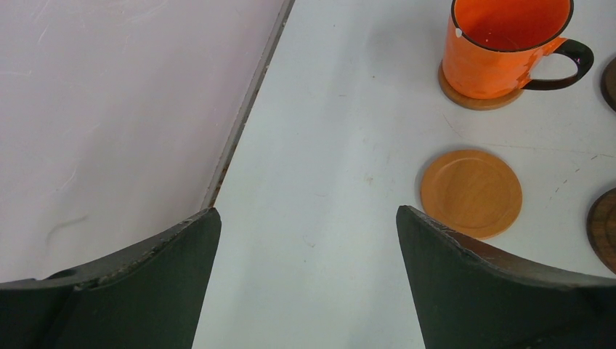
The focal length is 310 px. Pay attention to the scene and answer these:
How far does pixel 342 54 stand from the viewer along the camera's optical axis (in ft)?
1.291

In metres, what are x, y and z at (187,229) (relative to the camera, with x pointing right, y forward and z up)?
(-0.044, 0.112, -0.020)

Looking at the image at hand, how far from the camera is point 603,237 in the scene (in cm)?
26.3

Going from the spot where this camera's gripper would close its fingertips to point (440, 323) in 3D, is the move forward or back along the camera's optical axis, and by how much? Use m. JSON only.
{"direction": "back", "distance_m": 0.048}

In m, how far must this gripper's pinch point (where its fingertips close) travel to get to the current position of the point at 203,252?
0.049

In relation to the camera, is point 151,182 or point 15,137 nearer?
point 15,137

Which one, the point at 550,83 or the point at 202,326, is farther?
the point at 202,326

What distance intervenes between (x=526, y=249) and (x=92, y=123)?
0.402 m

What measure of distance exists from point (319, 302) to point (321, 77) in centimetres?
26.1

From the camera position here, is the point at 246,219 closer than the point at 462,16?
No

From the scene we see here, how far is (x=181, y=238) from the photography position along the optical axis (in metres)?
0.106

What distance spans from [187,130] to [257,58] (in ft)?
0.487

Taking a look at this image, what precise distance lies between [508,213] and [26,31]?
0.411 metres

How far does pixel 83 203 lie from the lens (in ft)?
0.922

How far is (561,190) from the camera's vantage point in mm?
285

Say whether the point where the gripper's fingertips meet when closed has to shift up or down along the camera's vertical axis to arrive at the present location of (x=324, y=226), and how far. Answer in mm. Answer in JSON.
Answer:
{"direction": "down", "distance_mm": 35}

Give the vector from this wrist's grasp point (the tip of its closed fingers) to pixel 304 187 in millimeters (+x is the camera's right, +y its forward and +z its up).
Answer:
(-5, 202, 5)

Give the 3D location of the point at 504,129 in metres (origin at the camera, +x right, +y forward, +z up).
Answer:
(0.197, 0.315, 0.046)

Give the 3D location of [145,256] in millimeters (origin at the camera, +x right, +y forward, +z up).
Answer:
(-46, 87, -23)

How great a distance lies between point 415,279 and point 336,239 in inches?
7.93

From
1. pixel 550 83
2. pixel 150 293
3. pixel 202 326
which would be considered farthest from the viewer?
pixel 202 326

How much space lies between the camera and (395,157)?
13.18 inches

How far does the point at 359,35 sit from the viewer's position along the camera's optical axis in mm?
395

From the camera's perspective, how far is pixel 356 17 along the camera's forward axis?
0.406m

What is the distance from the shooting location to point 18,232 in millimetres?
241

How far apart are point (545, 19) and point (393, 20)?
16.9 centimetres

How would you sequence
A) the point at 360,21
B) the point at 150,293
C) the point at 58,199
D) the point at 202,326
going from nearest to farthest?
the point at 150,293, the point at 58,199, the point at 202,326, the point at 360,21
